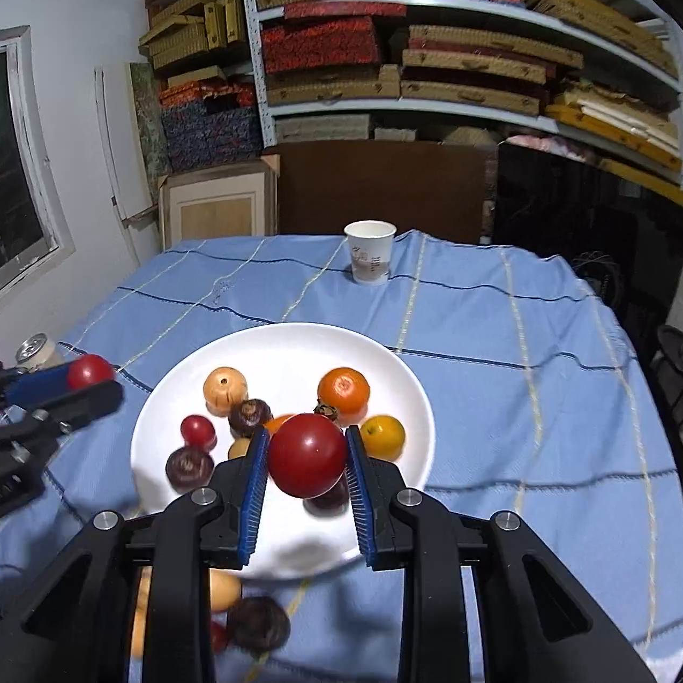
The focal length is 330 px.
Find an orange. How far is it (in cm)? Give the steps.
Pixel: (342, 389)
Edge pixels: (323, 376), (366, 403)
Size in pixels = √((366 − 323)² + (403 − 376)²) = 51 px
Real size ≈ 4.3 cm
Distance from the camera = focal length × real size ÷ size in pixels = 330 × 4.3 ÷ 51 = 27.8 cm
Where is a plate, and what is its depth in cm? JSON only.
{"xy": [283, 360], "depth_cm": 34.7}
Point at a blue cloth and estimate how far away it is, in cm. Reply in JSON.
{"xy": [530, 374], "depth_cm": 30.4}
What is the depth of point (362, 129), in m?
1.07
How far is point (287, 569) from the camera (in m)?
0.17
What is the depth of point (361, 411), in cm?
27.4
